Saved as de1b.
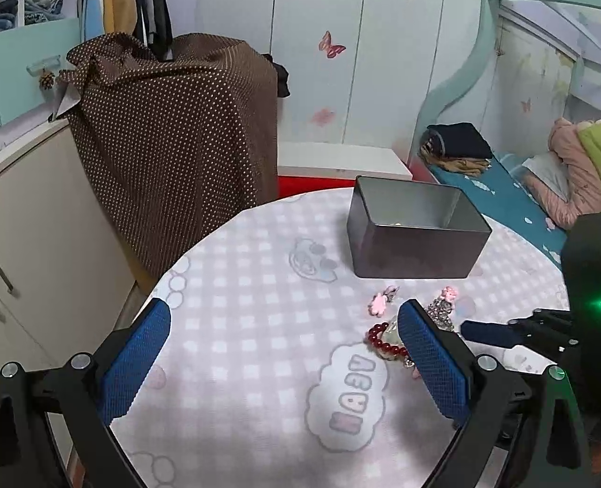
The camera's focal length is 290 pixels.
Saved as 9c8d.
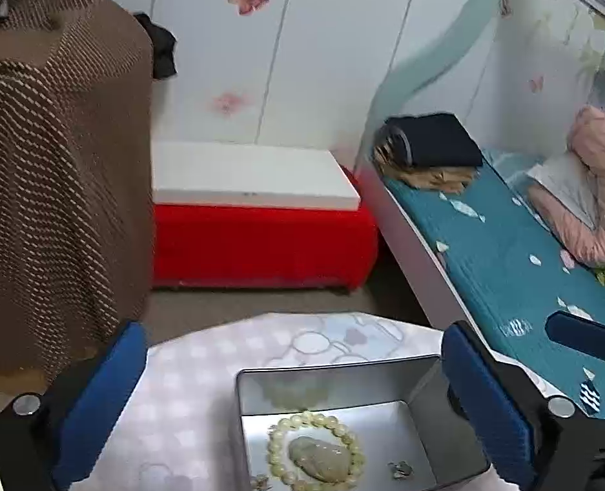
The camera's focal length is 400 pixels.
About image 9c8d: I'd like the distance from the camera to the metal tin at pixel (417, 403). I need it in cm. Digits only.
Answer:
28.3
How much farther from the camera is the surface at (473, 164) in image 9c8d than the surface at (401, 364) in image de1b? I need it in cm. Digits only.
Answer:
99.7
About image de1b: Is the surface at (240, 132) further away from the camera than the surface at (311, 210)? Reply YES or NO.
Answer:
YES
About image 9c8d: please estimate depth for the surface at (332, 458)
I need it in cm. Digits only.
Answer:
24.7
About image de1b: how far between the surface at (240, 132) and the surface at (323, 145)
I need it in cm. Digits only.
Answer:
84.8
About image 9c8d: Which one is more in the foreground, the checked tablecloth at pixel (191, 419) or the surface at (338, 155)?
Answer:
checked tablecloth at pixel (191, 419)
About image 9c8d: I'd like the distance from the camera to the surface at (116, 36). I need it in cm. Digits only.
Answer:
59.3
